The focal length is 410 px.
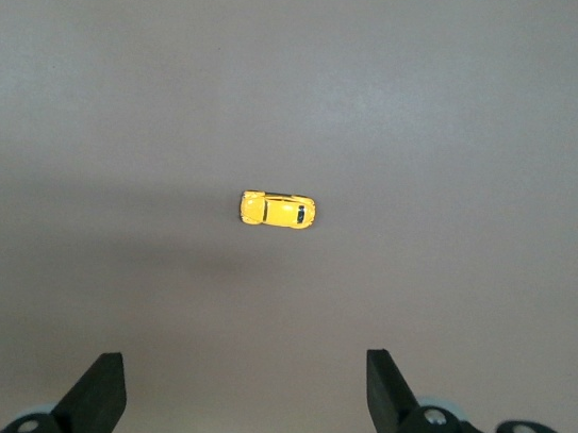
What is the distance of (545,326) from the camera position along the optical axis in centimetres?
62.7

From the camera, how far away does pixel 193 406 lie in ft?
2.185

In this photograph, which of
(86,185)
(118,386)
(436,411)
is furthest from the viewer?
(86,185)

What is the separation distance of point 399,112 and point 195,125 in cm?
29.0

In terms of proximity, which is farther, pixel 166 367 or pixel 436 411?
pixel 166 367

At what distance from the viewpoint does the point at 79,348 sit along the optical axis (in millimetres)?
653

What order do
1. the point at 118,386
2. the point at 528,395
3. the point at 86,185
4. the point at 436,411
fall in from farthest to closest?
1. the point at 528,395
2. the point at 86,185
3. the point at 118,386
4. the point at 436,411

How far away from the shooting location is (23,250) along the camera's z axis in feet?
2.047

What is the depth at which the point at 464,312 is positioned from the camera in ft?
2.054

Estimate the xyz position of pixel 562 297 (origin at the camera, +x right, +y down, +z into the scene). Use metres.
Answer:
(0.402, 0.119, 0.619)

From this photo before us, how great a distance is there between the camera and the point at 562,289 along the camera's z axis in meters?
0.617

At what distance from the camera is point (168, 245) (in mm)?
619

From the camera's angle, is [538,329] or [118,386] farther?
[538,329]

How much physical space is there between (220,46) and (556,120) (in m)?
0.476

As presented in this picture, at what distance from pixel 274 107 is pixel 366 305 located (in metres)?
0.323

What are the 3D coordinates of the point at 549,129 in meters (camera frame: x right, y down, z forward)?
(0.361, -0.121, 0.577)

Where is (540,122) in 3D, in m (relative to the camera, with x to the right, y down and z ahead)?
(0.347, -0.130, 0.576)

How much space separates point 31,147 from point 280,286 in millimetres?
429

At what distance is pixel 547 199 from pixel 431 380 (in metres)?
0.318

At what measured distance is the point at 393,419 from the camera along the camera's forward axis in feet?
0.395

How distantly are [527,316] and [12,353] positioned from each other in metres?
0.813

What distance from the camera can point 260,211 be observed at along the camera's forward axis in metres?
0.572
